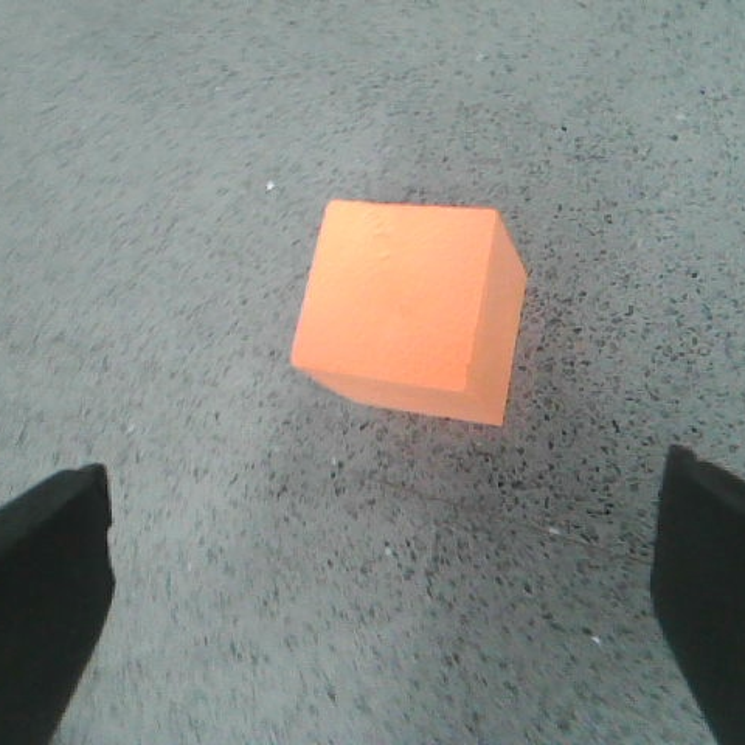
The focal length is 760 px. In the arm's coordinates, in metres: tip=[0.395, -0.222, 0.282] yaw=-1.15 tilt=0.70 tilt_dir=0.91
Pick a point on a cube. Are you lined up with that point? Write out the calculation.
Cube: at (416, 287)
Going straight down, the gripper lands at: (536, 550)
Gap right in the picture: about -0.025 m
Gap up in the picture: about 0.077 m
Picture right, in the arm's axes = (cos(yaw), sin(yaw)) = (cos(-1.15), sin(-1.15)) = (0.408, -0.913)
Picture up, in the arm's axes = (-sin(yaw), cos(yaw)) = (0.913, 0.408)
Move = gap right * picture right + gap up * picture up = -0.025 * (0.408, -0.913) + 0.077 * (0.913, 0.408) = (0.060, 0.054) m
Target = tip + move = (0.395, -0.222) + (0.060, 0.054) = (0.455, -0.168) m
Length of the move = sqrt(0.060^2 + 0.054^2) = 0.081 m
Lined up (within 0.02 m)? 0.081 >= 0.02, so no
